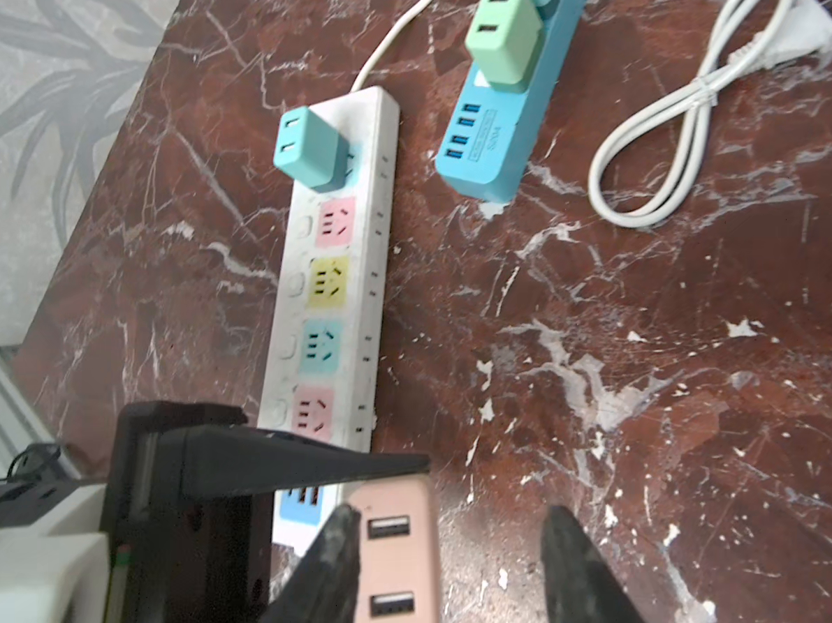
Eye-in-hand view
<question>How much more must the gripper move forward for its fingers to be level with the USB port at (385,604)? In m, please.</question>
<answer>It's 0.016 m.</answer>
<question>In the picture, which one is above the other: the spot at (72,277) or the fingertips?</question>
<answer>The spot at (72,277) appears above the fingertips in the picture.</answer>
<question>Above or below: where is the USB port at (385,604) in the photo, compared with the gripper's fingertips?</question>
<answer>The USB port at (385,604) appears below the gripper's fingertips in the photo.</answer>
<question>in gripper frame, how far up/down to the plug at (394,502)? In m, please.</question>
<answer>For the arm to point straight at the plug at (394,502), its up/down shift in the end effector's frame is 0.037 m down.</answer>
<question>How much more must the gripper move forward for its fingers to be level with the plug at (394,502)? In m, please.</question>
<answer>It's 0.034 m.</answer>
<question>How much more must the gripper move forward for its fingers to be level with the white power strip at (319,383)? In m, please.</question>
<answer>It's 0.184 m.</answer>
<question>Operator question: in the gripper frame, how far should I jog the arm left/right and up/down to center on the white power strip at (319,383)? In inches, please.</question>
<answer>Move the gripper 3.1 in to the left and 4.9 in down.</answer>
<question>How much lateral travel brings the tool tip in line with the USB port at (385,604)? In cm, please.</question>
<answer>Estimate: 1.5 cm to the left.</answer>
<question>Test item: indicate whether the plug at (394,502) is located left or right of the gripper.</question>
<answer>I'm going with left.</answer>
